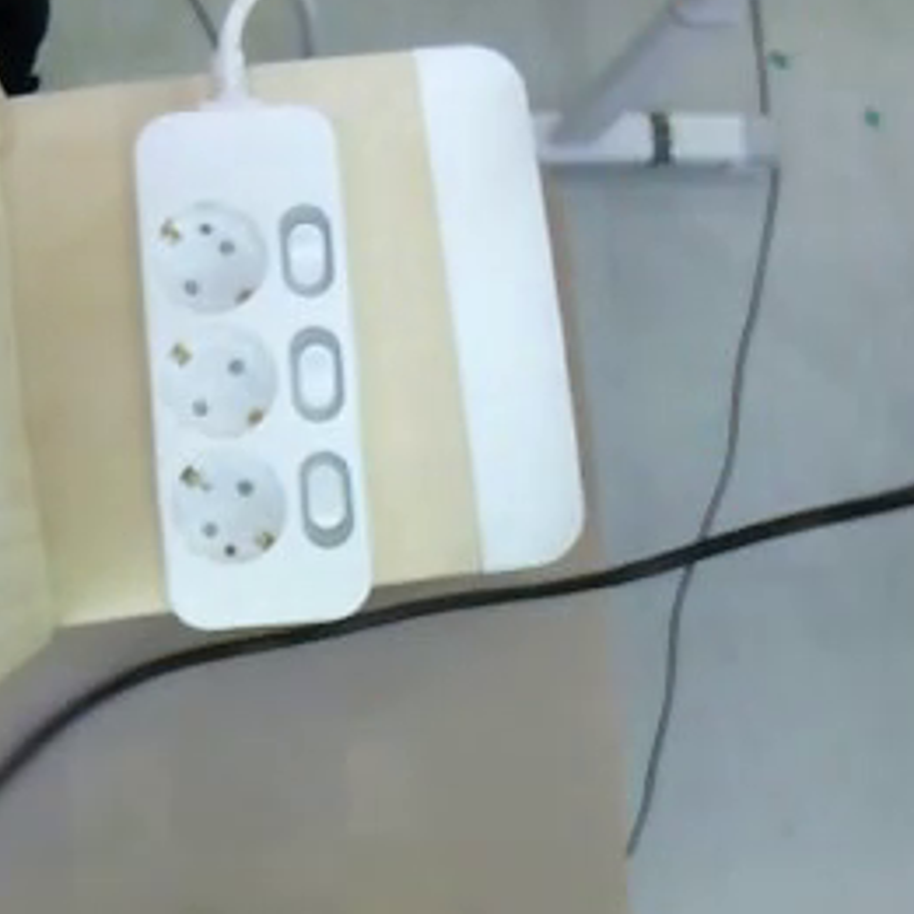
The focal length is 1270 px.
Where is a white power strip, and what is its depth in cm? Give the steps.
Pixel: (239, 194)
Opposite edges: (234, 103), (271, 624)
Size in the image = √((271 − 234)² + (624 − 103)²) = 522 px
Actual size ≈ 17.7 cm
Depth = focal length × actual size / size in the image = 1270 × 17.7 / 522 = 43.1 cm
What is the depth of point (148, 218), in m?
0.41
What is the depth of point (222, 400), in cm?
41.0
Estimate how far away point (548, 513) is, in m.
0.46
